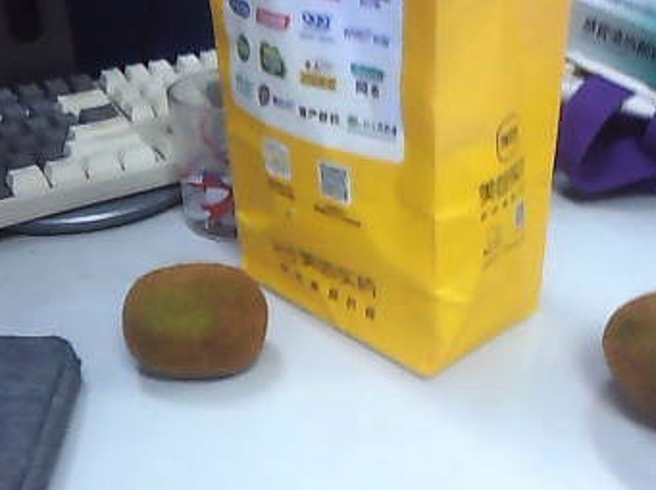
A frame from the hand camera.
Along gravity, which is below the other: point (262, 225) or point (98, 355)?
point (98, 355)

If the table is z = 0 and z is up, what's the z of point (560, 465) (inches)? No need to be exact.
0 inches

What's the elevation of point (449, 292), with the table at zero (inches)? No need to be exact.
2 inches

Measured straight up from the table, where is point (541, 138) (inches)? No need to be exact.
4 inches

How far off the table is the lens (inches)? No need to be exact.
11 inches

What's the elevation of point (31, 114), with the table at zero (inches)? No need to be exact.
2 inches

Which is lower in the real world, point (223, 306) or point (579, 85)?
point (223, 306)

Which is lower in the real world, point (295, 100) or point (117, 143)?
point (117, 143)

